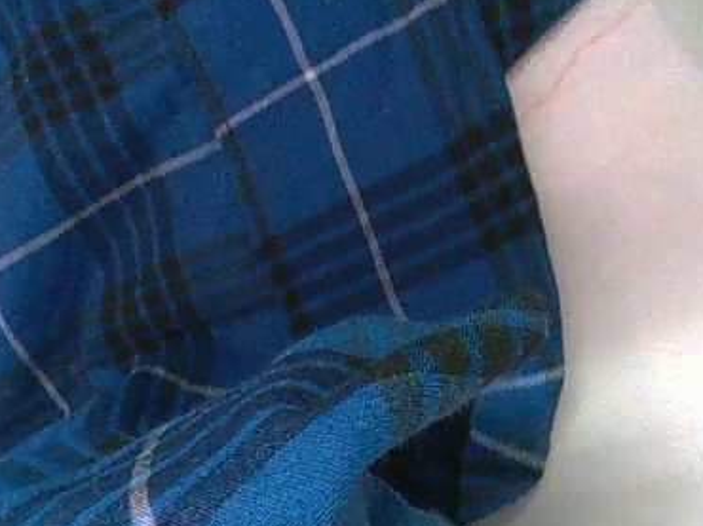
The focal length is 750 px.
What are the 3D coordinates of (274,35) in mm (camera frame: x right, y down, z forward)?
(-27, -80, 270)

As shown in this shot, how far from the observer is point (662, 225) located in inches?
9.83

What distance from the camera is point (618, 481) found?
0.257 m

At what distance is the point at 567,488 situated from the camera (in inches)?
10.30

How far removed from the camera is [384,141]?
26.2cm

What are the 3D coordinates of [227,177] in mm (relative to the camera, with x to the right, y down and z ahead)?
(-46, -31, 278)

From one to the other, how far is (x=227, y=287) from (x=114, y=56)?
0.097 meters

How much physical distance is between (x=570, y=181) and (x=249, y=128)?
0.373ft

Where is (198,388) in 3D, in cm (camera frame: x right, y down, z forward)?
(-5.9, 4.8, 28.3)

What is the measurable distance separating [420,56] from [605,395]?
131 mm

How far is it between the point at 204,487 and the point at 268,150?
0.176 m

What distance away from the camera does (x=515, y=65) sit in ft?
0.847

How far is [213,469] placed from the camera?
11.7 centimetres

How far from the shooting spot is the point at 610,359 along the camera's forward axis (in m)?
0.256

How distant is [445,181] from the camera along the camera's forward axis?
0.257m

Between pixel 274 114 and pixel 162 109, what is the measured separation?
44mm

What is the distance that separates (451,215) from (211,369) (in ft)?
0.350

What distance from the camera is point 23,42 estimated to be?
0.290 meters
